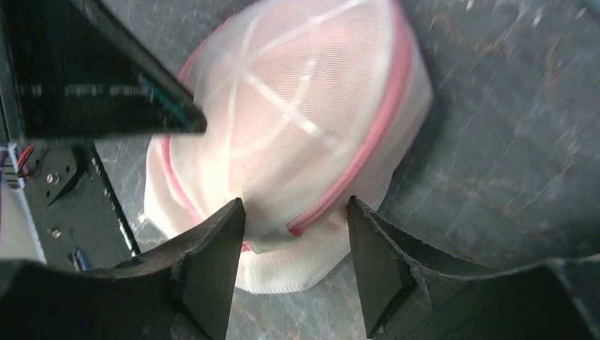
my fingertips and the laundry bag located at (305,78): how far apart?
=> 6.0 cm
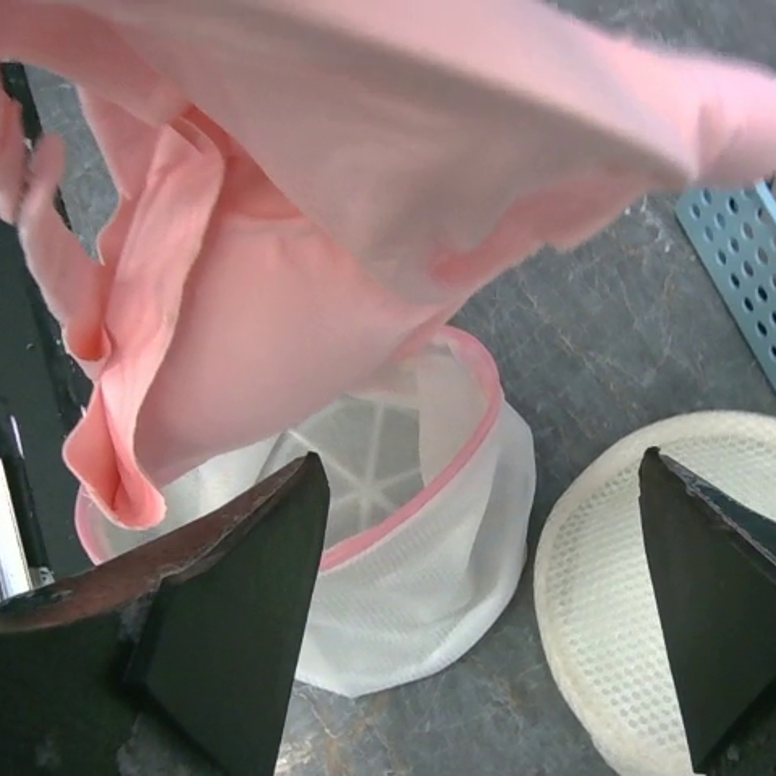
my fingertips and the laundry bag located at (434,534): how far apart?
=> 12.8 cm
